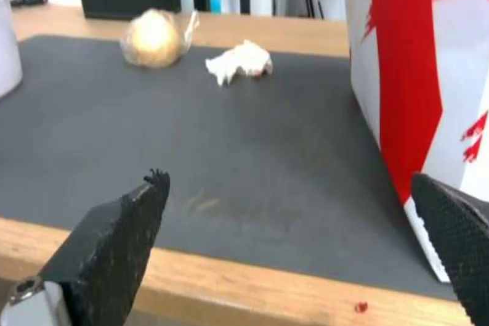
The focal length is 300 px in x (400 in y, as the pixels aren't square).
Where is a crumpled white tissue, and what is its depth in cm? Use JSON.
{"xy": [239, 62], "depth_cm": 46.3}
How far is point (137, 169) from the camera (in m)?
0.30
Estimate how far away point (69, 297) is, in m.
0.07
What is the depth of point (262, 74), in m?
0.48
